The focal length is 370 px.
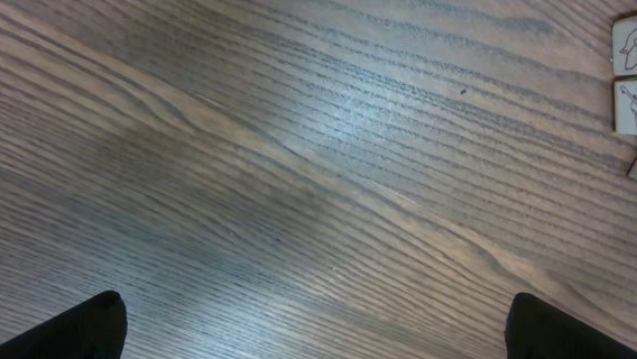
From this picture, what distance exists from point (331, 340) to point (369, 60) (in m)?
0.162

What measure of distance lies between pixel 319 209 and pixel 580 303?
0.624 feet

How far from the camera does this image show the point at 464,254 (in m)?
0.220

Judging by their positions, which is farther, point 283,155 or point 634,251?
point 634,251

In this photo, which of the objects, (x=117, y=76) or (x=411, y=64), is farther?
(x=411, y=64)

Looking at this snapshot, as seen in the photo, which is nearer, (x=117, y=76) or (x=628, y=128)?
(x=117, y=76)

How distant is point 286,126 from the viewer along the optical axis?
0.618 feet

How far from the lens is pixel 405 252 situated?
21.4 centimetres

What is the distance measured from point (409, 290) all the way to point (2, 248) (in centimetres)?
22.1

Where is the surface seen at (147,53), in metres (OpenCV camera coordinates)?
(-0.081, -0.060, 0.171)

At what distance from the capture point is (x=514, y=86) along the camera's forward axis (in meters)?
0.203

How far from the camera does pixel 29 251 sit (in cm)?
18.1

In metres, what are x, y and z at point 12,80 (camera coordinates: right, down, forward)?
(-0.142, -0.046, 0.165)

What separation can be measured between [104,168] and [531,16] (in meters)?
0.236

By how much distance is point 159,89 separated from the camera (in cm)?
17.5

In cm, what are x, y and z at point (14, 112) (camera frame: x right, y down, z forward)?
(-14.4, -3.2, 16.8)

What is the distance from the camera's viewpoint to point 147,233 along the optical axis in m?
0.188

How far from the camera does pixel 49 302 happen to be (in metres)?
0.188

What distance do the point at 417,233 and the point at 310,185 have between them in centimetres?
7.0

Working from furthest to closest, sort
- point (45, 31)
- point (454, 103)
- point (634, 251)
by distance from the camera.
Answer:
point (634, 251)
point (454, 103)
point (45, 31)

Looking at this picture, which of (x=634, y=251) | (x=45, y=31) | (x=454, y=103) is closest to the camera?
(x=45, y=31)

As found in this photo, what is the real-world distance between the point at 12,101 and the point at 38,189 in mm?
43

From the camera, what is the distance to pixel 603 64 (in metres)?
0.209
